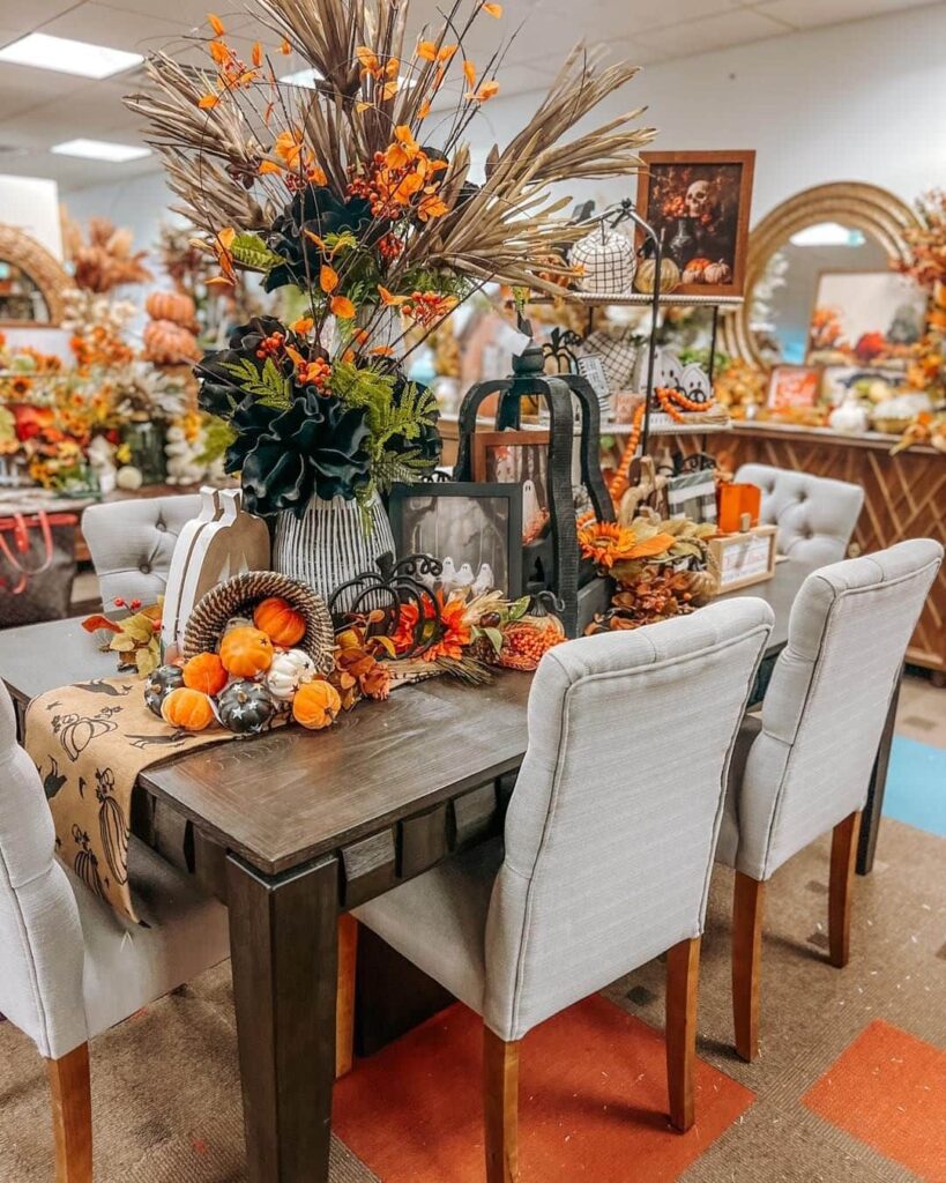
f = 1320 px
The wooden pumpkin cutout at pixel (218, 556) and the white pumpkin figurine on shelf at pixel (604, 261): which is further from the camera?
The white pumpkin figurine on shelf.
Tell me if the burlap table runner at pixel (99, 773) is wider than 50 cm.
No.
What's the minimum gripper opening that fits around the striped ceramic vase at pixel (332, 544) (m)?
Around 0.242 m.
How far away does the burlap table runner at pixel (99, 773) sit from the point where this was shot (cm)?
Around 227.7 cm.
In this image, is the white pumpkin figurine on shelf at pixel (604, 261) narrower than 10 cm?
No.
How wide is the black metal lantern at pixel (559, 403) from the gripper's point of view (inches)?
Around 12.4 in.
